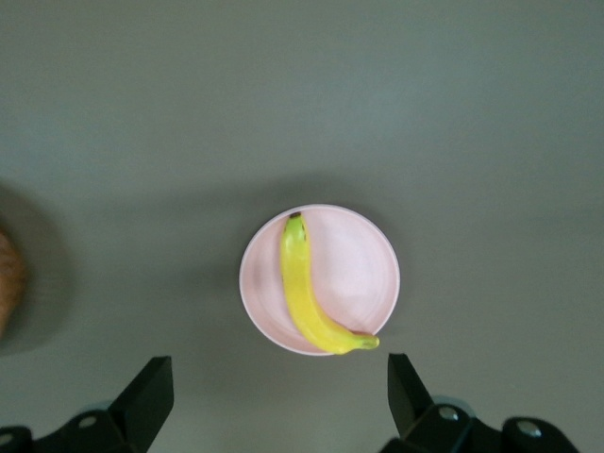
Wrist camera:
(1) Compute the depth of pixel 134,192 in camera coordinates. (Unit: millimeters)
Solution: 457 mm
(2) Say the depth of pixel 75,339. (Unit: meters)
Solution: 0.507 m
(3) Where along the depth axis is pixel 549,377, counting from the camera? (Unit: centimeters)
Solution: 49.3 cm
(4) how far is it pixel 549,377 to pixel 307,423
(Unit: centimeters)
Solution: 34.1 cm
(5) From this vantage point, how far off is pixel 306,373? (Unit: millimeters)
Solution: 506 mm
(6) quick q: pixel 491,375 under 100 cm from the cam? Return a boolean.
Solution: True
